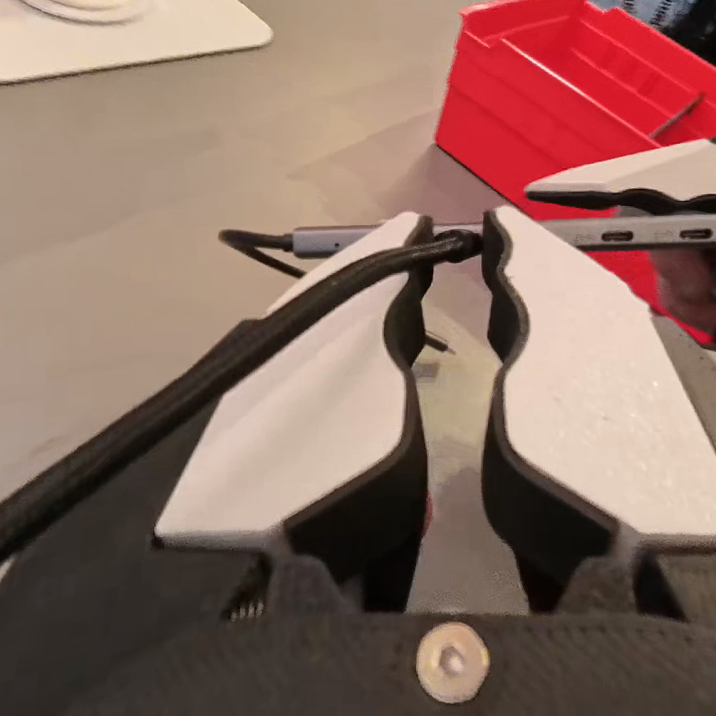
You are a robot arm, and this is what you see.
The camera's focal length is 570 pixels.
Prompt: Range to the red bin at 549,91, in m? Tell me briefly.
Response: Somewhere near 0.320 meters.

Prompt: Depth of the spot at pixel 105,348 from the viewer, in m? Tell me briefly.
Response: 0.272 meters from the camera.

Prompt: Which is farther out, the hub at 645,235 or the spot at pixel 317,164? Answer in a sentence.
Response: My answer is the spot at pixel 317,164.

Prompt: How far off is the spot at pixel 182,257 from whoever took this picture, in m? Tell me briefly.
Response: Looks like 0.308 meters.

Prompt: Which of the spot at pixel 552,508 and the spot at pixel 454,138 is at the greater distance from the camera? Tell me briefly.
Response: The spot at pixel 454,138.

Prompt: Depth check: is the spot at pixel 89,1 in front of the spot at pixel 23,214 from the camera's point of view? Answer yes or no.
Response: no

